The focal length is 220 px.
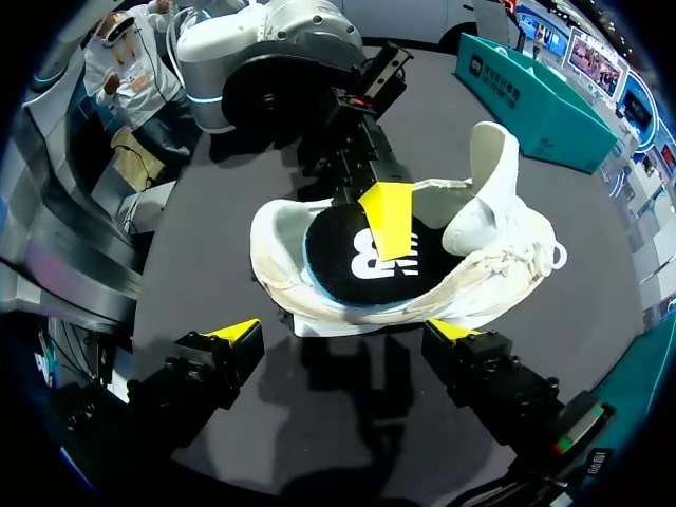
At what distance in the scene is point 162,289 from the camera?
217 mm

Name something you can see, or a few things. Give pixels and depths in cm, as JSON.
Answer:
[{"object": "shoe", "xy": [424, 285], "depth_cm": 11.1}, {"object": "black insole", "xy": [359, 255], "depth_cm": 11.7}]

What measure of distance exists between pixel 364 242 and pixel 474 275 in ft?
0.21

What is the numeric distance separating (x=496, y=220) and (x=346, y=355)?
0.16 meters

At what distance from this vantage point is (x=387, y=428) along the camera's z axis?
0.14 metres

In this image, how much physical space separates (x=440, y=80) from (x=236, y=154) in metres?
0.50

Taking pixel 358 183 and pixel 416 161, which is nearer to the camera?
pixel 358 183

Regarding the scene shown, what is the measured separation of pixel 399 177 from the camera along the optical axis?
108mm

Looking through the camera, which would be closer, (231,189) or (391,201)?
(391,201)

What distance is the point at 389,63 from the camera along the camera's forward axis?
0.09 meters

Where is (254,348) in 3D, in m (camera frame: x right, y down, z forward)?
(-0.044, 0.052, 0.096)

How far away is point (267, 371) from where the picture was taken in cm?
17.5

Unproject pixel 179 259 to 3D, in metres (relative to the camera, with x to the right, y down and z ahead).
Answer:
(-0.214, 0.021, 0.235)

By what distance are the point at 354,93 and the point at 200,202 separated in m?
0.27

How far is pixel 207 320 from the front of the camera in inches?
7.82

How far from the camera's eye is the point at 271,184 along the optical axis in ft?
0.89

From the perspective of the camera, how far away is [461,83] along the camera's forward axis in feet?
1.32

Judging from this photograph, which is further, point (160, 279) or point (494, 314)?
point (160, 279)
